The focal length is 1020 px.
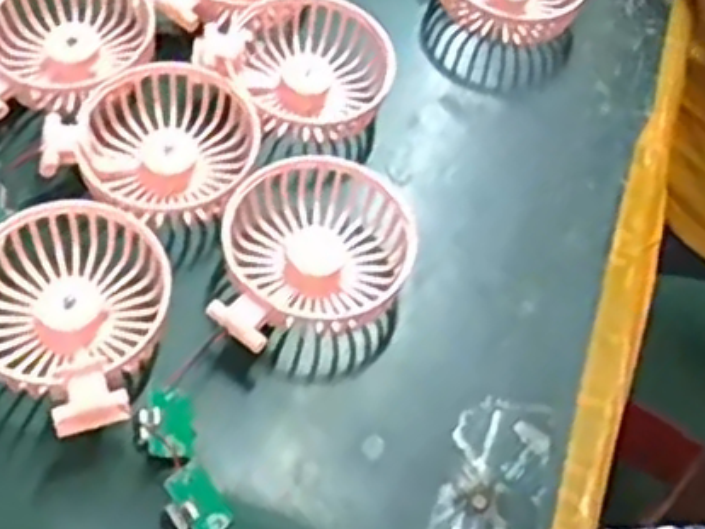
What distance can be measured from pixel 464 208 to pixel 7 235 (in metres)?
0.23

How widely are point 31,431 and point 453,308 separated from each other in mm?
203

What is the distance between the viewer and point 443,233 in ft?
1.72

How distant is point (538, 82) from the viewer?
1.930ft

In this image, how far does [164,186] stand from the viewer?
1.672 ft

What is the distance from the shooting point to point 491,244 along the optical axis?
526mm

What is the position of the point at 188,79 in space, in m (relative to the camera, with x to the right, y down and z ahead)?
(-0.086, -0.098, 0.526)

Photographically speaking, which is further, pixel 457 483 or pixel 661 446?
pixel 661 446

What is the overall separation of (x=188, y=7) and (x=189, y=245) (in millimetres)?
141

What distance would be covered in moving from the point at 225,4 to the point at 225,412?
228mm

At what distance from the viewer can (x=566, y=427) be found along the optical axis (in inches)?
18.66

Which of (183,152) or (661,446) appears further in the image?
(661,446)

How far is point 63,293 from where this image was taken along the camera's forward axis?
18.07 inches

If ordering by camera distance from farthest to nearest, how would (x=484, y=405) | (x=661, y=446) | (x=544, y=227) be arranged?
(x=661, y=446) > (x=544, y=227) > (x=484, y=405)

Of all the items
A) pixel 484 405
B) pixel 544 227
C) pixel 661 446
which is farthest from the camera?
pixel 661 446

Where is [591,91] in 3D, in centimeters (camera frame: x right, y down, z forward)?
(13.8, -10.1, 58.2)

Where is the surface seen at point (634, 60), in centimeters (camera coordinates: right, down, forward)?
(16.9, -12.3, 60.3)

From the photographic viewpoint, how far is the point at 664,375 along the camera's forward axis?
4.226ft

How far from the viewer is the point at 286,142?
0.53 m

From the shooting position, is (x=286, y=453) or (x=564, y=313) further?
(x=564, y=313)

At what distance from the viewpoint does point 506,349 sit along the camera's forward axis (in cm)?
49.2

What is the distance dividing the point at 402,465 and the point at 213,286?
122 millimetres

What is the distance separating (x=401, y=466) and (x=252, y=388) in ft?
0.25
